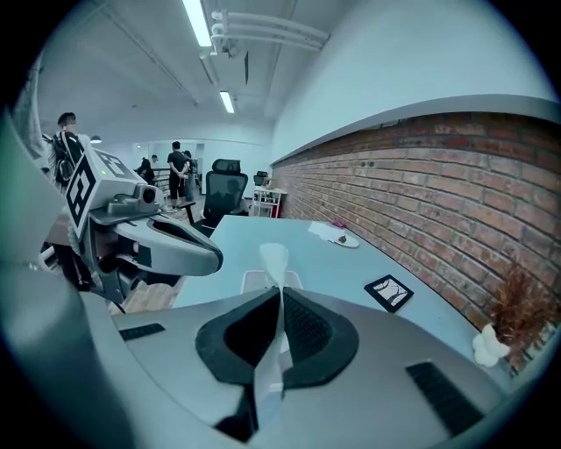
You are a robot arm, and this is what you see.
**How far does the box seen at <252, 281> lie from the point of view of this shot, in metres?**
0.255

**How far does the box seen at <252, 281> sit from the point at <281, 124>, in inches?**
140.5

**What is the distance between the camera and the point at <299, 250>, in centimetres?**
50.8

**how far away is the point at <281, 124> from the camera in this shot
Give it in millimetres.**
2783

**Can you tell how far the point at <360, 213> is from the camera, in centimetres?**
75.4

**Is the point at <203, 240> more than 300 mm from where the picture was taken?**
no

